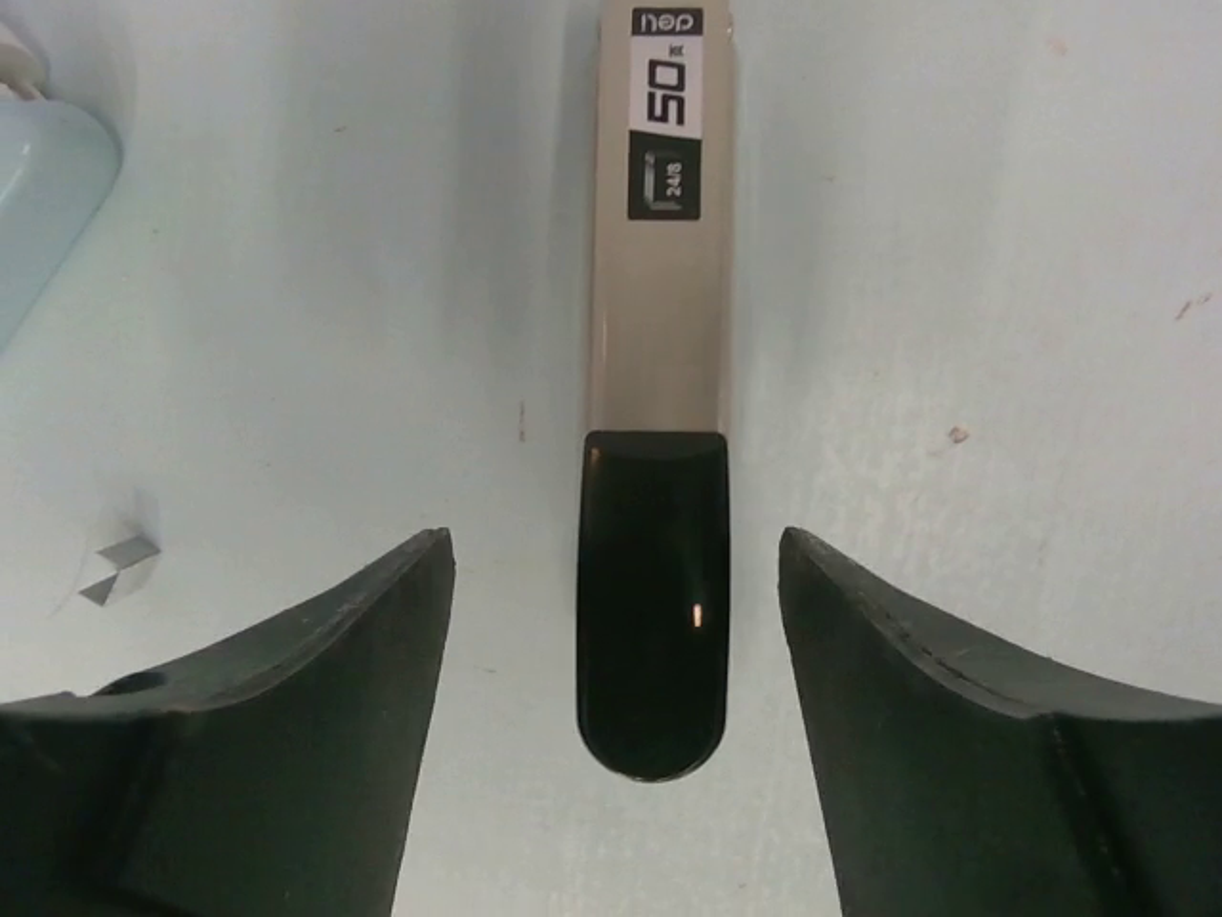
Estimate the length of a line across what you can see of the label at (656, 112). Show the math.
Real size ≈ 1.3 cm
Edges: (629, 112), (701, 114)
Size in the image = sqrt((701 - 629)^2 + (114 - 112)^2) = 72 px
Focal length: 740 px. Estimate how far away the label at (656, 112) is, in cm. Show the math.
Depth = focal length * real size / size in the image = 740 * 1.3 / 72 = 13.4 cm
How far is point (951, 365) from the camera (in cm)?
17.4
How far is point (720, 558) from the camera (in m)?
0.131
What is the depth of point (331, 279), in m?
0.182
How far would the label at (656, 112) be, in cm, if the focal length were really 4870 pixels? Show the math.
Depth = focal length * real size / size in the image = 4870 * 1.3 / 72 = 87.9 cm
